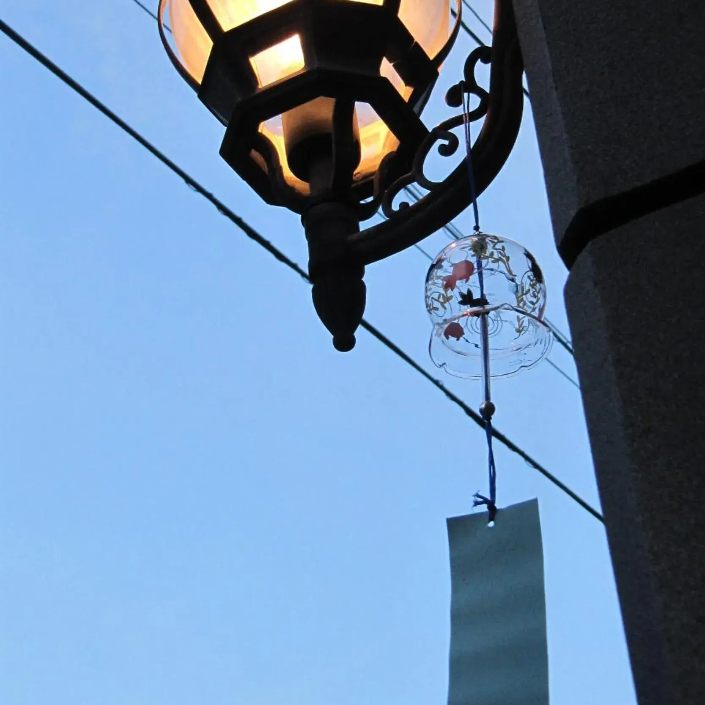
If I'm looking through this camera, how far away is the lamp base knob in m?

About 1.4 metres.

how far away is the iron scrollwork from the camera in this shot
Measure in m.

About 1.4 metres.

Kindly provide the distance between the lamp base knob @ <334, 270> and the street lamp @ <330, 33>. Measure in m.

About 0.2 metres.

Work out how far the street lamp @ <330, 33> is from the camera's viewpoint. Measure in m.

About 1.4 metres.

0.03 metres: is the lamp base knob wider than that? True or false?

True.

